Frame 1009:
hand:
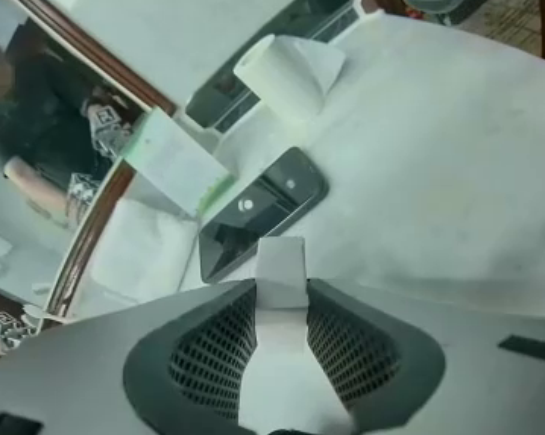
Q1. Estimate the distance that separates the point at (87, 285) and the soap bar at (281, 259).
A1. From the point at (87, 285) to the soap bar at (281, 259) it is 32.9 centimeters.

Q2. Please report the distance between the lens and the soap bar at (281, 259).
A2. The scene depth at the soap bar at (281, 259) is 12.3 centimeters.

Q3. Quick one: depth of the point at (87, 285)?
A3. Looking through the camera, the point at (87, 285) is about 28.8 centimeters away.

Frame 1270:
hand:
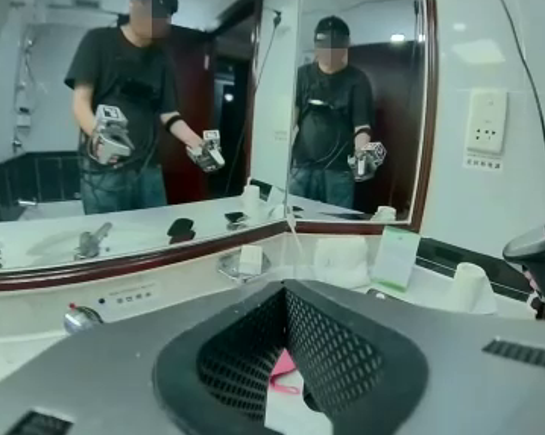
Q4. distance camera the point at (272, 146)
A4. As far as I can tell, the point at (272, 146) is 101.3 centimeters from the camera.

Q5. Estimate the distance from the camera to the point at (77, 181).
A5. The point at (77, 181) appears at a camera distance of 181.4 centimeters.

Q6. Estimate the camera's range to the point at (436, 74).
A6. The depth of the point at (436, 74) is 43.6 centimeters.

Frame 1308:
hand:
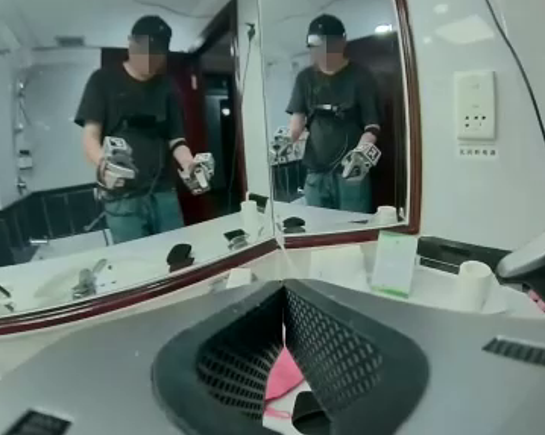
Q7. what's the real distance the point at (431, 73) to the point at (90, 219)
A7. The segment joining the point at (431, 73) and the point at (90, 219) has a length of 272.0 centimeters.

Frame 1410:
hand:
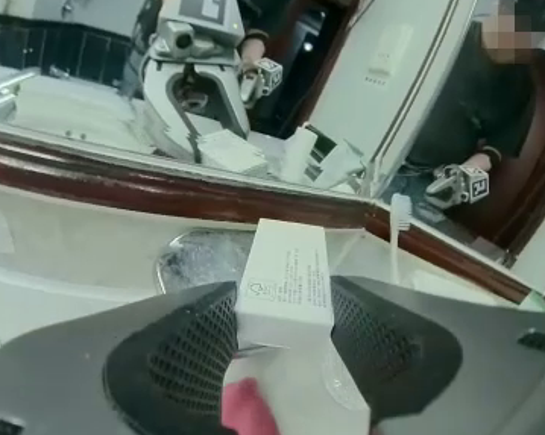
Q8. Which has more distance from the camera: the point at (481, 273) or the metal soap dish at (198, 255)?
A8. Between the metal soap dish at (198, 255) and the point at (481, 273), the more distant from the lens is the point at (481, 273).

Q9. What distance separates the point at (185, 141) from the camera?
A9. The estimated depth of the point at (185, 141) from the camera is 17.7 centimeters.

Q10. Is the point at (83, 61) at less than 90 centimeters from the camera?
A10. Nope.

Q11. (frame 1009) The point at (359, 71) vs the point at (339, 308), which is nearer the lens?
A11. Depth-wise, of the point at (359, 71) and the point at (339, 308), the nearer is the point at (339, 308).

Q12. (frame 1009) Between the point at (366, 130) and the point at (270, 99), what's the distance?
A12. A straight line from the point at (366, 130) to the point at (270, 99) would be 11.4 centimeters long.

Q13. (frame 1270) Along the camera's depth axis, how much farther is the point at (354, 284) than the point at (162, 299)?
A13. The depth of the point at (354, 284) exceeds that of the point at (162, 299) by 10.8 centimeters.

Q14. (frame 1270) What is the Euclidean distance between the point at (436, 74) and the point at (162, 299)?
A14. The actual distance between the point at (436, 74) and the point at (162, 299) is close to 82.9 centimeters.

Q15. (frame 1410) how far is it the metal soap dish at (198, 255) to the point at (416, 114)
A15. Taking depth into account, the metal soap dish at (198, 255) and the point at (416, 114) are 23.2 centimeters apart.

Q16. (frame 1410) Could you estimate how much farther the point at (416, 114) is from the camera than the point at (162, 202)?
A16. Taking the point at (162, 202) as the reference, the point at (416, 114) is farther away by 4.6 centimeters.

